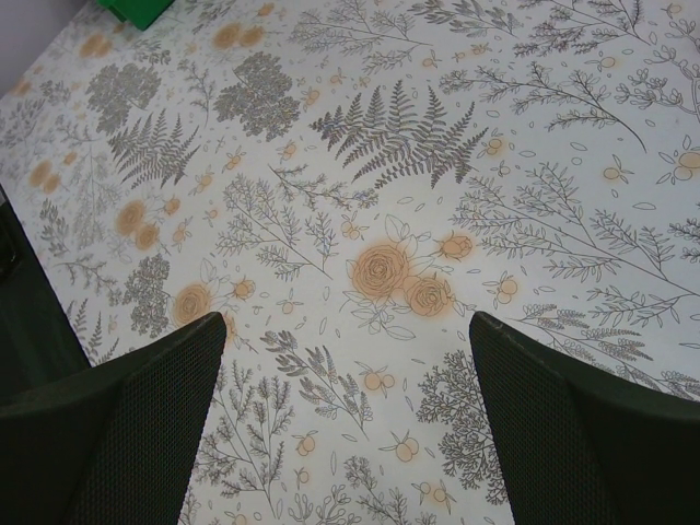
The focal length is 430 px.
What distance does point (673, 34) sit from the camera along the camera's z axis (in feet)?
0.939

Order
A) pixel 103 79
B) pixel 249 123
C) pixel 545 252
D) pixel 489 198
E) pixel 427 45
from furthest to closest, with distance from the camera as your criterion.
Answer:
pixel 103 79, pixel 249 123, pixel 427 45, pixel 489 198, pixel 545 252

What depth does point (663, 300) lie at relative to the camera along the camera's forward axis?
0.770ft

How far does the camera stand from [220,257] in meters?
0.375

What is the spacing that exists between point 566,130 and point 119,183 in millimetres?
443

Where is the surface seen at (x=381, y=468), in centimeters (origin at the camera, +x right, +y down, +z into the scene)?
(1.9, 12.3, 26.2)

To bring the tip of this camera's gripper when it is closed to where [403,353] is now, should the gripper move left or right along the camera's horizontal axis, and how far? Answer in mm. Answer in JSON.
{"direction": "right", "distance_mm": 36}

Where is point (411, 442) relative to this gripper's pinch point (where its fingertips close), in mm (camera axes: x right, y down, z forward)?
(39, 87, 111)

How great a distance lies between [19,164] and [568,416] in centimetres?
72.7

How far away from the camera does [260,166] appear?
395 millimetres

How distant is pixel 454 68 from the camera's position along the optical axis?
34.9 centimetres

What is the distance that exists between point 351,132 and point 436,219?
118 mm

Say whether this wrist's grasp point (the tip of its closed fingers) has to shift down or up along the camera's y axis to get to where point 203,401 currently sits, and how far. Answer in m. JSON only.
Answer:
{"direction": "down", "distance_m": 0.021}

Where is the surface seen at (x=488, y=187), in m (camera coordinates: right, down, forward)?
(0.096, -0.056, 0.300)

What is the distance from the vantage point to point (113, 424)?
0.080 m

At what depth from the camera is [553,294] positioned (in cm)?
25.8

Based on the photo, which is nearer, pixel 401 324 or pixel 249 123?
pixel 401 324

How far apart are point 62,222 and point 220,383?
0.316 metres

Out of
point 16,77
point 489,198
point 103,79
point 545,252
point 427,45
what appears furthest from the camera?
point 16,77

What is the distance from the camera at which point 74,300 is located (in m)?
0.433

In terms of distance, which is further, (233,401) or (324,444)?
(233,401)

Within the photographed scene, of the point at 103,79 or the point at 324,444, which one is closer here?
the point at 324,444

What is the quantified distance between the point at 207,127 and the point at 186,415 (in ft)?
1.298

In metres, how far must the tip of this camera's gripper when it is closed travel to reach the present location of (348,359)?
0.152

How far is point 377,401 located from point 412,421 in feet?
0.085

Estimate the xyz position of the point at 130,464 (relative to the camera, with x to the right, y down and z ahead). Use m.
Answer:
(-0.045, 0.040, 0.087)

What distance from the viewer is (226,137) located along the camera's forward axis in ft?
1.408
